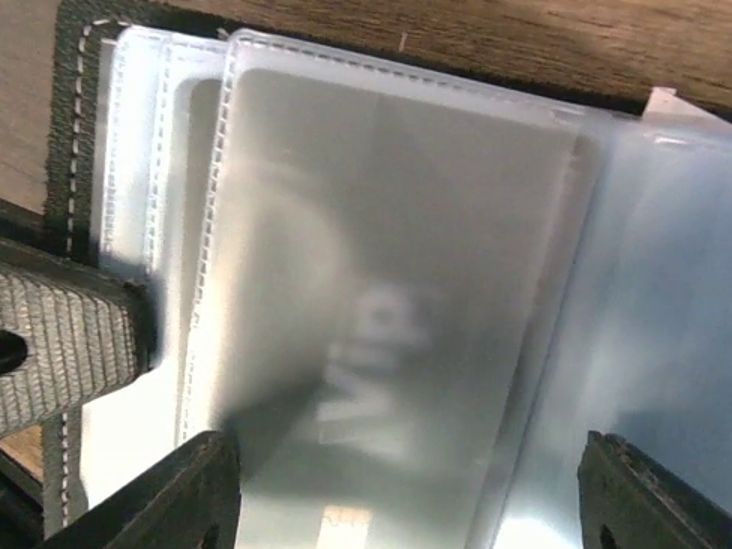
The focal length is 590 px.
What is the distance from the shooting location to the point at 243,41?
0.08m

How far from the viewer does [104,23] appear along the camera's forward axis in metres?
0.08

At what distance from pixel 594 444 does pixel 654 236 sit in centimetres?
3.4

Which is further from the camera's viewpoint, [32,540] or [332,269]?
[32,540]

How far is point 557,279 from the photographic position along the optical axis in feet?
0.30

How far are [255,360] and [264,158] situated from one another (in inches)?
1.26

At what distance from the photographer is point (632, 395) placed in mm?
90

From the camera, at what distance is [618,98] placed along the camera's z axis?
92mm

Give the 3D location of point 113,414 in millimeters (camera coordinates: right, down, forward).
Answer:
(-42, 23, 100)

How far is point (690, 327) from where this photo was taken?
0.08m

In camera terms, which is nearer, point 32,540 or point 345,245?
point 345,245

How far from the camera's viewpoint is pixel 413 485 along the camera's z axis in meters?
0.10

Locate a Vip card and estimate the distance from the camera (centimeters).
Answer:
(375, 347), 9.4 centimeters

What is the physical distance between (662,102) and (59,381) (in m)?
0.10

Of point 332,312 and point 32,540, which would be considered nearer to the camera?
point 332,312

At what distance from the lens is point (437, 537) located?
104 millimetres

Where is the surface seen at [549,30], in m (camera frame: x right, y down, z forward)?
(0.031, -0.041, 0.096)

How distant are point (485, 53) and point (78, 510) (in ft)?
0.35
